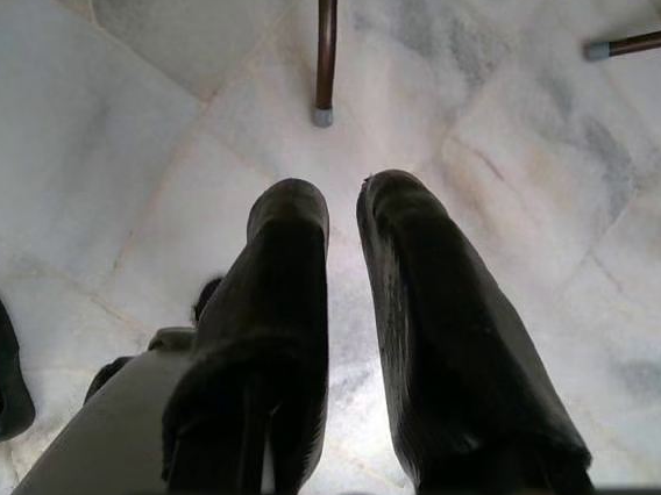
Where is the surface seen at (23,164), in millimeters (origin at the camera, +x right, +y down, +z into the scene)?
(-385, -104, 589)

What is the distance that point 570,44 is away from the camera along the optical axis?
69.9 centimetres

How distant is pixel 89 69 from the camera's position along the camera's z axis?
0.599 m

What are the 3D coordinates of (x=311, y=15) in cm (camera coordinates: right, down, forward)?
(-2.6, -31.6, 63.8)

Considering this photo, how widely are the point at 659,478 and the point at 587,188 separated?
0.486 metres

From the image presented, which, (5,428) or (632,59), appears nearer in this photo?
(5,428)

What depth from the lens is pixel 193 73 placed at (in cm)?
61.6

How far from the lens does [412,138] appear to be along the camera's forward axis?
0.662m

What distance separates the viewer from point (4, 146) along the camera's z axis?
58.6 centimetres

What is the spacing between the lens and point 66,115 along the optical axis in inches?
23.43

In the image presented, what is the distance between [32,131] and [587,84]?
0.776m

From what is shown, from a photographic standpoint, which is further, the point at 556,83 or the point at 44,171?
the point at 556,83

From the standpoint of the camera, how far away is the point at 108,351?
1.999ft

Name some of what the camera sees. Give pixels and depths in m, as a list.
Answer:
- tiled floor (97, 120): 0.600 m

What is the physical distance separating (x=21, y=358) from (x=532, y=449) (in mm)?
679

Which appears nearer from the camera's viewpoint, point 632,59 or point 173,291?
point 173,291

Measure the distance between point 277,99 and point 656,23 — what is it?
0.592 meters

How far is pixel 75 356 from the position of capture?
1.979ft
